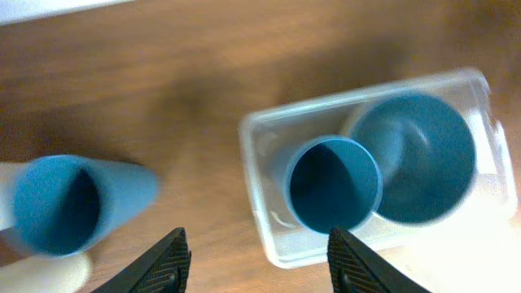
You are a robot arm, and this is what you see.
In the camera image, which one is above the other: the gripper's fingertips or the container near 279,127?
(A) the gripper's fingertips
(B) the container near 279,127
B

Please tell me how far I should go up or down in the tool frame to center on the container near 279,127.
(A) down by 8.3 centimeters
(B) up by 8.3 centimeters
A

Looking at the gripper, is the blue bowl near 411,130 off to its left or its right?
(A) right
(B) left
A

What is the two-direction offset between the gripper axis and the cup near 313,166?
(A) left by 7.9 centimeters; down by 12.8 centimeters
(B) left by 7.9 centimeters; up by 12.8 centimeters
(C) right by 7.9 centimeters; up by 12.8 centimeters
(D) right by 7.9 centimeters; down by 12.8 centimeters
D

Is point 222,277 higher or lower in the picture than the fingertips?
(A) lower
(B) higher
A

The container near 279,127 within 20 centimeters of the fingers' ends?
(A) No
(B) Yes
A

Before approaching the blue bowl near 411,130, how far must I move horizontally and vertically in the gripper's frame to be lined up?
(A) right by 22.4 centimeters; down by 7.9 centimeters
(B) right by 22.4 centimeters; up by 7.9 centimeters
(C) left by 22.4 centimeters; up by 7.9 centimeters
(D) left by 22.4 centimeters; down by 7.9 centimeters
A

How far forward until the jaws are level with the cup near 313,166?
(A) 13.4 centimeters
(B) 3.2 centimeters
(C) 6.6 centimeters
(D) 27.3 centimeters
D

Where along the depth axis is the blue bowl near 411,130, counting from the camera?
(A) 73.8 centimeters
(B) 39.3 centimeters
B

